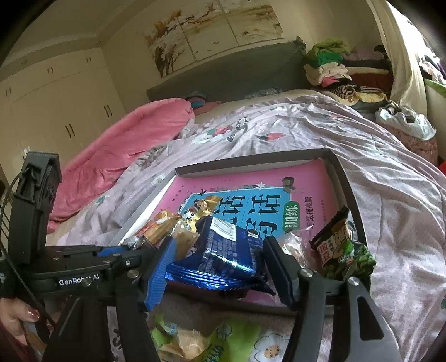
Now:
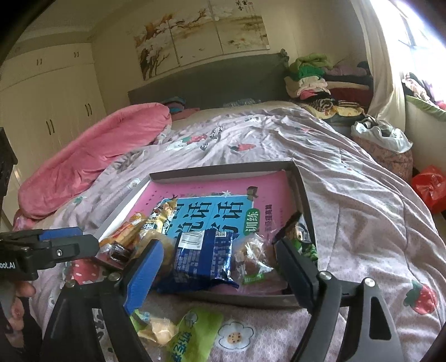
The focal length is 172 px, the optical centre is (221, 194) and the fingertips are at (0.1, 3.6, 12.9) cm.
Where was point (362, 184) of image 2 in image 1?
[401, 173]
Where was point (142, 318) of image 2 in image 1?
[167, 330]
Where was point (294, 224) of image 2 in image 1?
[343, 222]
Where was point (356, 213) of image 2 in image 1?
[398, 205]
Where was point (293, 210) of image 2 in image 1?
[334, 202]
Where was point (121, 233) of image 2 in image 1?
[145, 233]
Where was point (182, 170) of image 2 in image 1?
[210, 162]
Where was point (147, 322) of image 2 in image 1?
[173, 335]
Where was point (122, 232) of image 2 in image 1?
[146, 232]
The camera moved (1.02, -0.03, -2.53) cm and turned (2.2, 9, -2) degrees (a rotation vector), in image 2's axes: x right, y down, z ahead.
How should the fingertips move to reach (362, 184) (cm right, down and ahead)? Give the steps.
In image 1: (401, 173)
Lens distortion: too large to triangulate
Estimated depth ≈ 20.7 cm
Right of the camera ≈ 22.9 cm
Down from the camera ≈ -1.6 cm
From the fingertips = (right, down, depth) - fingertips = (22.9, -1.6, 20.7) - (0.1, 3.6, 12.9) = (22.8, -5.2, 7.8) cm
Between the fingers? no
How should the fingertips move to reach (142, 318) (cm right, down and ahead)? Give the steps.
In image 1: (167, 330)
Lens distortion: too large to triangulate
Estimated depth ≈ 11.8 cm
Right of the camera ≈ -7.5 cm
Down from the camera ≈ 11.7 cm
From the fingertips = (right, down, depth) - fingertips = (-7.5, 11.7, 11.8) - (0.1, 3.6, 12.9) = (-7.6, 8.1, -1.1) cm
Between the fingers? no
